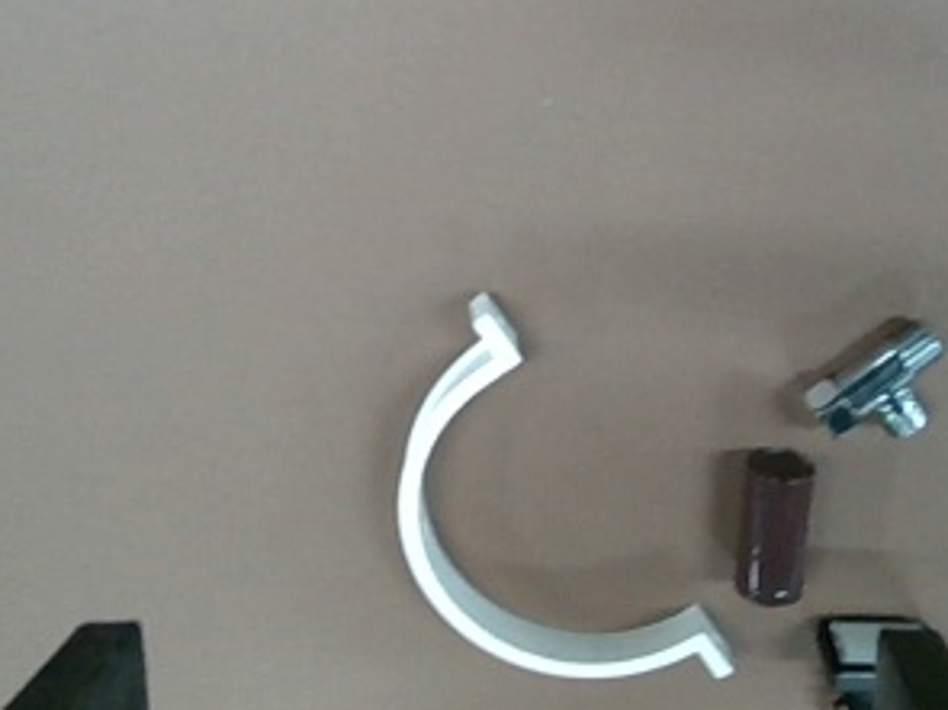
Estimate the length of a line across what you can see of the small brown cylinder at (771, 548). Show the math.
True span ≈ 6.7 cm
Edges: (766, 605), (782, 452)
Apparent span = √((782 − 766)² + (605 − 452)²) = 154 px
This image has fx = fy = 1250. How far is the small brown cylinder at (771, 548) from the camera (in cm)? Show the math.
Depth = focal length × true span / apparent span = 1250 × 6.7 / 154 = 54.4 cm
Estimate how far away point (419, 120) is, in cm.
49.3
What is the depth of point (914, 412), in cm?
52.1
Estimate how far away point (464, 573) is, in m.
0.547
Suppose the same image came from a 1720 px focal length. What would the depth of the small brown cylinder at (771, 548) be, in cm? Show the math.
Depth = focal length × true span / apparent span = 1720 × 6.7 / 154 = 74.8 cm
